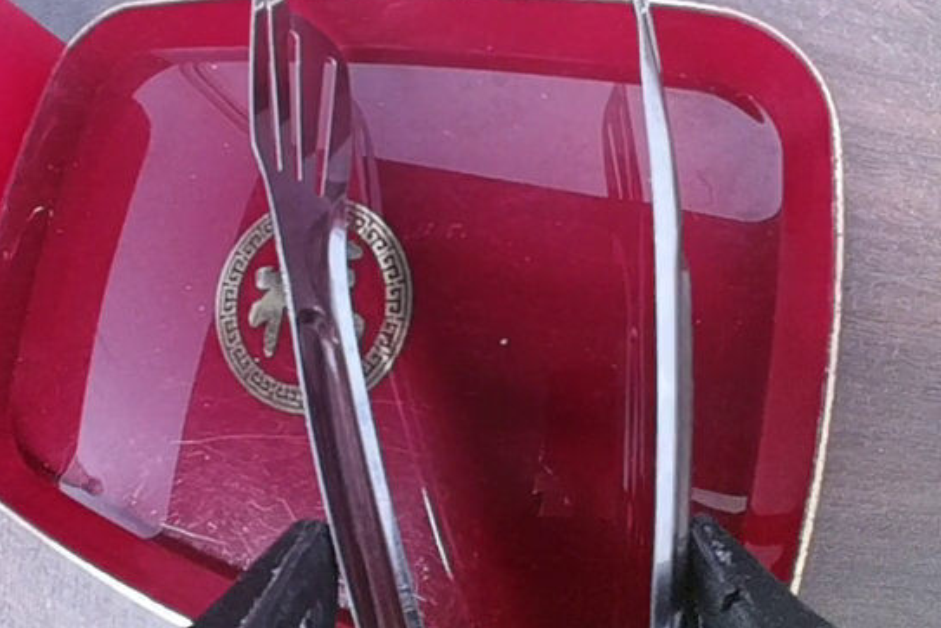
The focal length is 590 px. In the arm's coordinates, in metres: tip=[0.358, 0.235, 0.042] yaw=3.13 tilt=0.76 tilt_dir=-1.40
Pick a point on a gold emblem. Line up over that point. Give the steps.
Gold emblem: pixel (250, 307)
Spot straight below the gripper: (522, 524)
Error right in the image ≈ -0.070 m
Error up in the image ≈ 0.051 m
Image right, in the arm's axes = (cos(yaw), sin(yaw)) = (cos(3.13), sin(3.13)) = (-1.000, 0.012)
Image up, in the arm's axes = (-sin(yaw), cos(yaw)) = (-0.012, -1.000)
Move = error right * image right + error up * image up = -0.070 * (-1.000, 0.012) + 0.051 * (-0.012, -1.000) = (0.069, -0.052) m
Goal = tip + move = (0.358, 0.235) + (0.069, -0.052) = (0.427, 0.183) m
Length of the move = sqrt(0.069^2 + (-0.052)^2) = 0.086 m
Already lined up (within 0.02 m)? 0.086 >= 0.02, so no
